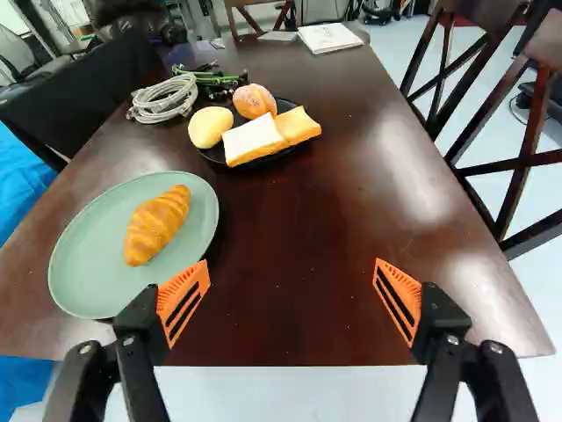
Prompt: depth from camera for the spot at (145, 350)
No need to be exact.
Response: 4 inches

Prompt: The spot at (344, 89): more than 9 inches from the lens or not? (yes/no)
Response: yes

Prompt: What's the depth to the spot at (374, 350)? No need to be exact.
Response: 8 inches

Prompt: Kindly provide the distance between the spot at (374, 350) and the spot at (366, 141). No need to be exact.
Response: 14 inches

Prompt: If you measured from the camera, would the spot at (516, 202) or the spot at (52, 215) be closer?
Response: the spot at (52, 215)

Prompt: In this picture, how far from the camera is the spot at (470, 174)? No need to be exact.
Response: 24 inches

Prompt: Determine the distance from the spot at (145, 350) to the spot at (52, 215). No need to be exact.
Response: 19 inches

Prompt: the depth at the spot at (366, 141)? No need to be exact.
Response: 16 inches

